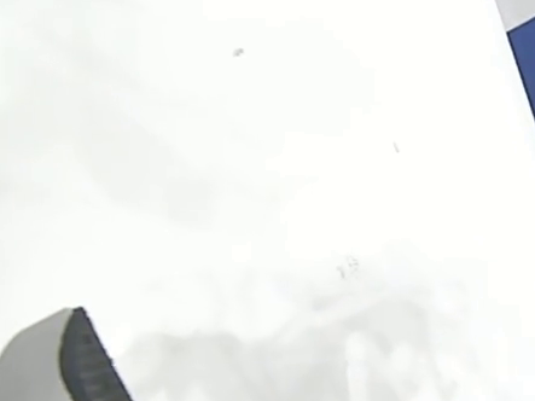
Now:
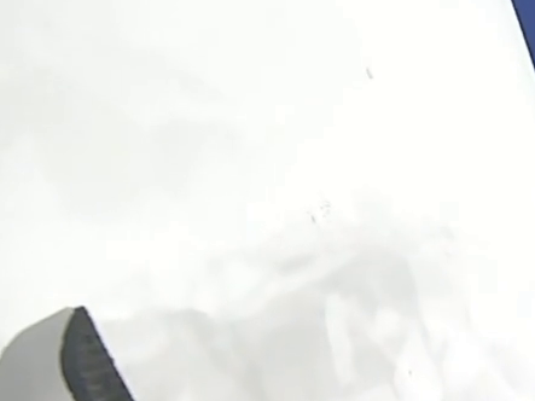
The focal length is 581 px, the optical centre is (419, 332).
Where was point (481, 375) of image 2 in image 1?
out of view
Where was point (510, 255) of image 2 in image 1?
[517, 314]
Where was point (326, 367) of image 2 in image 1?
out of view
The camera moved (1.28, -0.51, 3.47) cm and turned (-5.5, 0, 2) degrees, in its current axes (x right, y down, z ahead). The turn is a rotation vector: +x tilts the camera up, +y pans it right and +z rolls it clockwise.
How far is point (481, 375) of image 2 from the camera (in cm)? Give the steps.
In image 1: out of view, so can't triangulate
Depth: about 52.2 cm
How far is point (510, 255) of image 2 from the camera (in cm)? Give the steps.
In image 1: (517, 314)
Lens distortion: small
Corrected for the turn = (517, 314) rotated by (5.5, 0, -2) degrees = (516, 254)
Parallax in x = 516 - 510 = 6 px, too small to triangulate
Depth: about 58.3 cm
